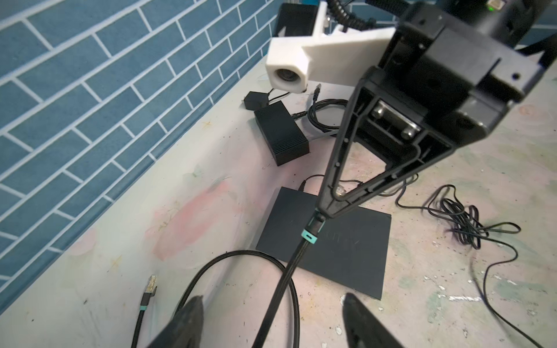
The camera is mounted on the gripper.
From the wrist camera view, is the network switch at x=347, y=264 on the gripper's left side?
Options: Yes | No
No
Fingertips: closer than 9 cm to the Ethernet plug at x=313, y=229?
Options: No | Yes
Yes
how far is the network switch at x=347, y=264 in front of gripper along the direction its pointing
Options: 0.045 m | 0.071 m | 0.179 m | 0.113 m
0.113 m
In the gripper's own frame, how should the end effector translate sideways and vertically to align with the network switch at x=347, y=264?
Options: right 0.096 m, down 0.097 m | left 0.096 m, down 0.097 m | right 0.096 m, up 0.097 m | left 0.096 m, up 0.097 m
right 0.096 m, down 0.097 m
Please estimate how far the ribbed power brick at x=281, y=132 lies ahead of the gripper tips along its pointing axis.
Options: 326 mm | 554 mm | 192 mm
326 mm
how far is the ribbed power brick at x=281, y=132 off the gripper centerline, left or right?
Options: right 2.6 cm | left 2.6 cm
right 2.6 cm
